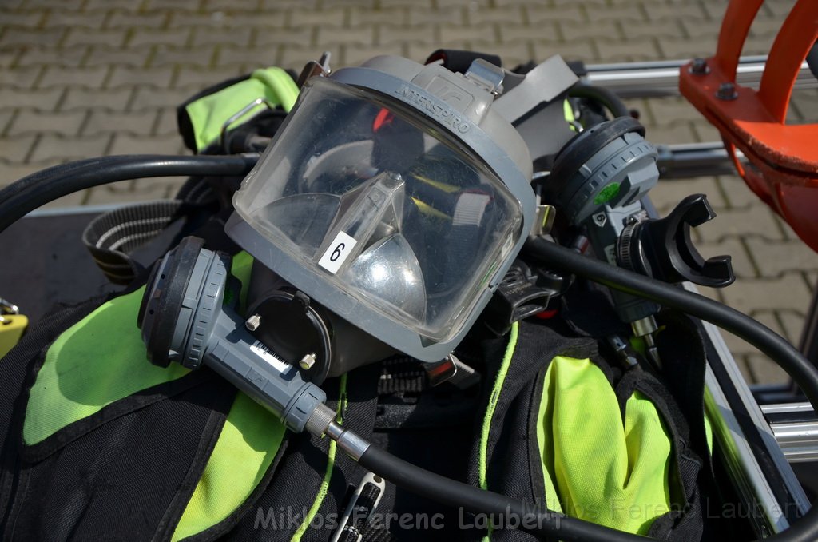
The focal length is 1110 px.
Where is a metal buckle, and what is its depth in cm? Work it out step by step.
Position in the image: (241, 114)
Edges: (218, 136), (265, 97)
Size in pixels = √((265 − 218)² + (136 − 97)²) = 61 px
Actual size ≈ 4.9 cm
Depth = focal length × actual size ÷ size in pixels = 1110 × 4.9 ÷ 61 = 89.2 cm
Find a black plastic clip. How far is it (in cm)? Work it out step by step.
Position in the image: (674, 247)
Edges: (619, 237), (729, 258)
Size in pixels = √((729 − 619)² + (258 − 237)²) = 112 px
Actual size ≈ 7.5 cm
Depth = focal length × actual size ÷ size in pixels = 1110 × 7.5 ÷ 112 = 74.3 cm
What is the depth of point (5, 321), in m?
0.816
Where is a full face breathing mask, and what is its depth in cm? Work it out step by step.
Position in the image: (367, 224)
Edges: (186, 364), (501, 115)
Size in pixels = √((501 − 186)² + (364 − 115)²) = 402 px
Actual size ≈ 25.2 cm
Depth = focal length × actual size ÷ size in pixels = 1110 × 25.2 ÷ 402 = 69.6 cm
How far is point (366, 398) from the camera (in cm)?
73.9
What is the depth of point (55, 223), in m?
1.038
